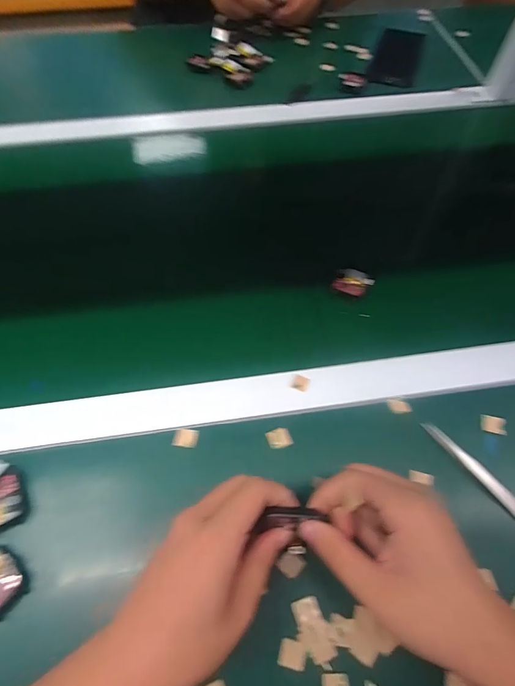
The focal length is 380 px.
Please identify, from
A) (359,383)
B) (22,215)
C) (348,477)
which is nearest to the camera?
(348,477)

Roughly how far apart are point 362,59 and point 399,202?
26.6 centimetres

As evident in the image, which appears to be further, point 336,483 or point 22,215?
point 22,215

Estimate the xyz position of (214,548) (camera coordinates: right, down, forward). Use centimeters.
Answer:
(-2.5, 12.0, 22.1)

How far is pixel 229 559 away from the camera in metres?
0.220

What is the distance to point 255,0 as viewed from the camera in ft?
2.124

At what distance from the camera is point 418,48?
67.1 centimetres

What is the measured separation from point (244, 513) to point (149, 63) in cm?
87.9

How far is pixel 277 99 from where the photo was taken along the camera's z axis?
23.75 inches

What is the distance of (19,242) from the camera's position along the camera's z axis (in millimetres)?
591

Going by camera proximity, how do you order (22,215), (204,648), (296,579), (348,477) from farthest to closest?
(22,215) → (296,579) → (348,477) → (204,648)

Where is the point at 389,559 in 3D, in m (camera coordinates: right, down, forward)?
(0.078, 0.129, 0.225)

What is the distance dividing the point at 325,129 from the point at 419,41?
24.8 centimetres

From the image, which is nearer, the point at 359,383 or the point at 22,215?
the point at 22,215

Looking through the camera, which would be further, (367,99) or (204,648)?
(367,99)

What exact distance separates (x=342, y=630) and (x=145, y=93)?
961mm

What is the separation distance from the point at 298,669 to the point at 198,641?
10.2 centimetres

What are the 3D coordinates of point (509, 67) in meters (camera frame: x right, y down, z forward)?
(0.376, -0.411, 0.565)

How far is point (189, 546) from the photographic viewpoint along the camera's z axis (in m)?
0.223

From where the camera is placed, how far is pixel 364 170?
2.252 ft

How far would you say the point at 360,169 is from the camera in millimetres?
687

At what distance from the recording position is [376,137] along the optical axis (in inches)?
25.11

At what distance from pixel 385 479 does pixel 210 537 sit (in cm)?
11.8
